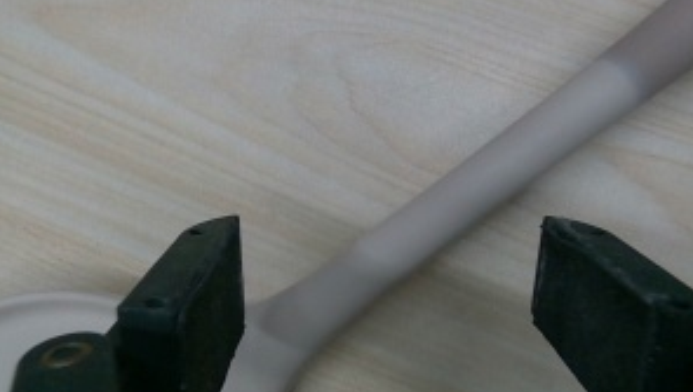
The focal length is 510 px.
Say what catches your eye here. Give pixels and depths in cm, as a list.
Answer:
- solid spatula [503, 160]: 12.8 cm

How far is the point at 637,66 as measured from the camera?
12.9 centimetres

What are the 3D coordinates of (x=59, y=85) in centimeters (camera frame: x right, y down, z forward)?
(-7.9, -3.1, 14.2)

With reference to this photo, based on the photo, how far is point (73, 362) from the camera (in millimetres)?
61

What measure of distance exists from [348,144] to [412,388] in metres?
0.06

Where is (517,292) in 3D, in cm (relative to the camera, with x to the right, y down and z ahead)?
(4.2, 2.4, 12.4)

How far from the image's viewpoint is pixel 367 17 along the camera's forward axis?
14.0cm

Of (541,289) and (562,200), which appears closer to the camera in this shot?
(541,289)

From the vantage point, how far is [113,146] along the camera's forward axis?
13.7 cm

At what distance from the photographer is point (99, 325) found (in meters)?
0.10

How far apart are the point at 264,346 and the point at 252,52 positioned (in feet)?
0.26

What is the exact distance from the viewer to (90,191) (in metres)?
0.14

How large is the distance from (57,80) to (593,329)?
14.5 cm

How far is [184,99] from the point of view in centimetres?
13.9

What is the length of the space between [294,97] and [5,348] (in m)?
0.09

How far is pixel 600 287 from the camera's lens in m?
0.08

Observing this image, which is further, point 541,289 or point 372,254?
point 372,254
